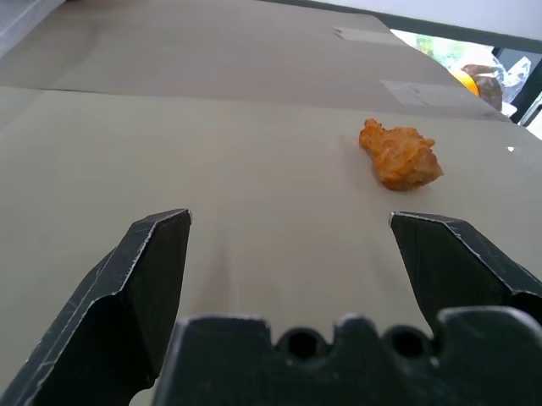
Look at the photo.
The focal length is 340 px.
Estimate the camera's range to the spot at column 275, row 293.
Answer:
Roughly 13.7 cm.
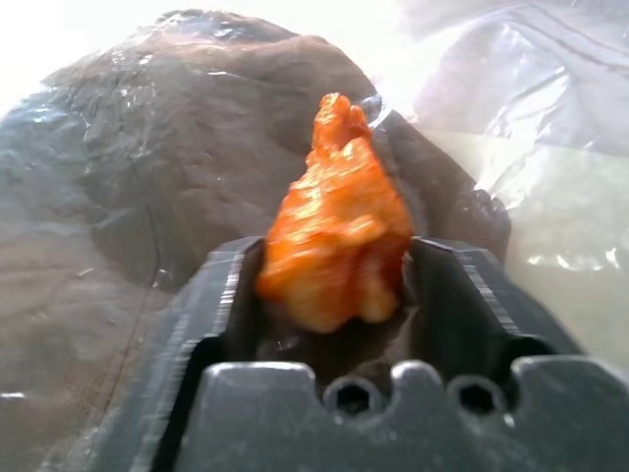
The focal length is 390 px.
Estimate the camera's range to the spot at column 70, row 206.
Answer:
Roughly 12.4 cm.
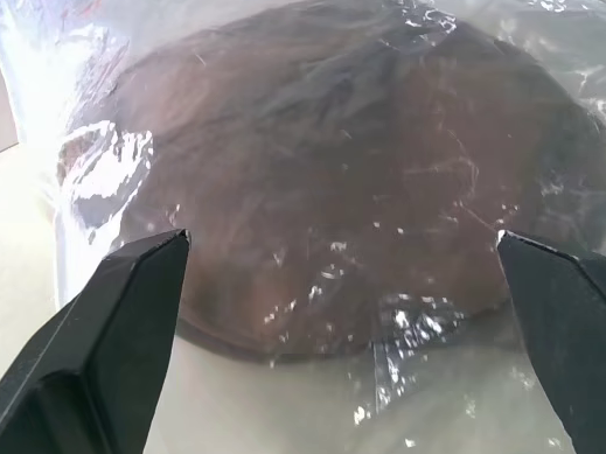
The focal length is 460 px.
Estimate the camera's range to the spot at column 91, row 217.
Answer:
Roughly 12.3 cm.
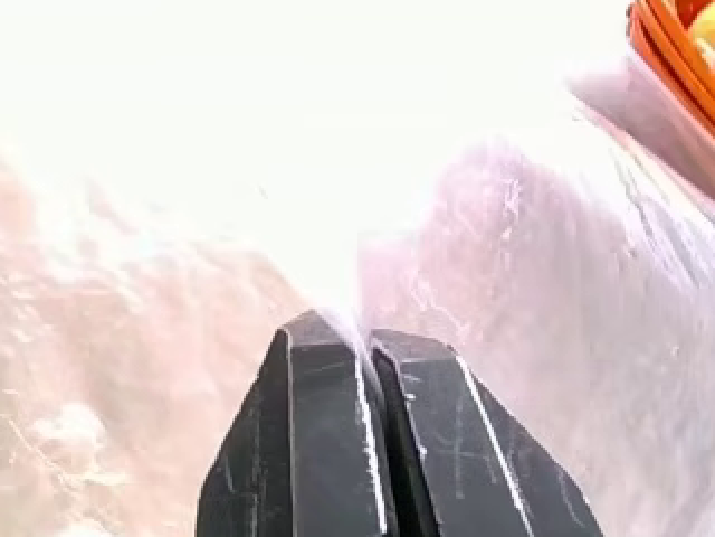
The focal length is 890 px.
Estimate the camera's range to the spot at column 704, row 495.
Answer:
Roughly 18.3 cm.
